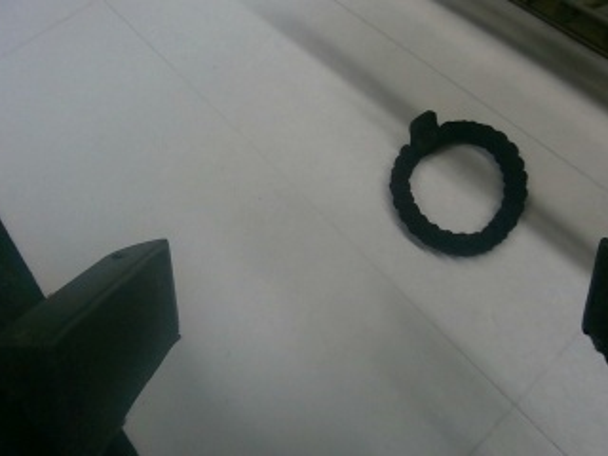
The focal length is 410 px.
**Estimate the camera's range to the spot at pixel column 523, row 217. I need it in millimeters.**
160 millimeters

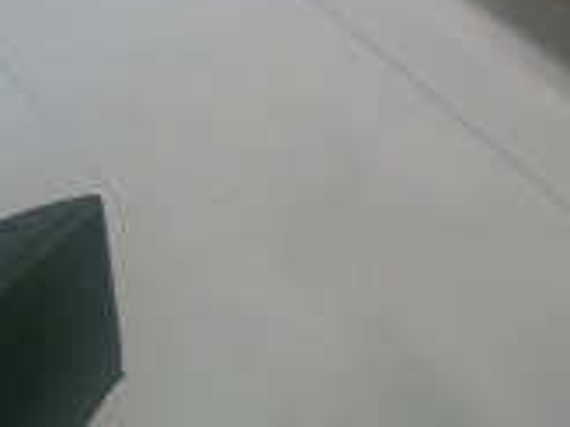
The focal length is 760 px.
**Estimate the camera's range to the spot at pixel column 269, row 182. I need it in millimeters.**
226 millimeters

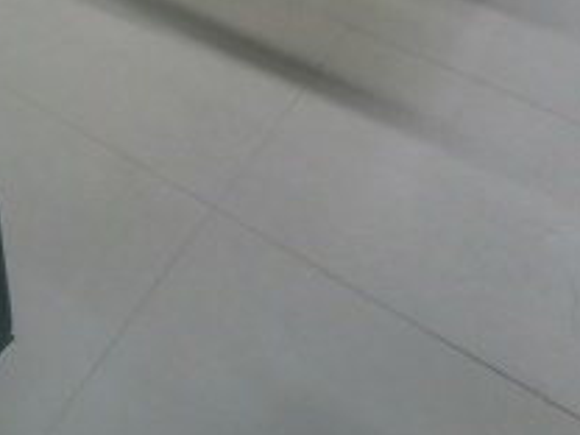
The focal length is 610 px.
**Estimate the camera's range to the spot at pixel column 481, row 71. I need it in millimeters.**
222 millimeters

